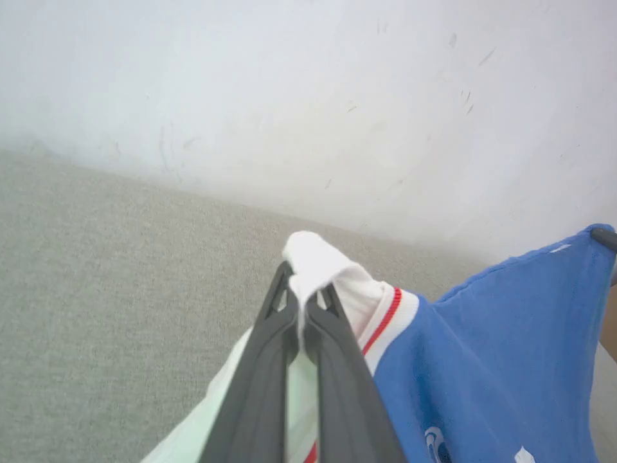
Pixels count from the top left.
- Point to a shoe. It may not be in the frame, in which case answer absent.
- absent
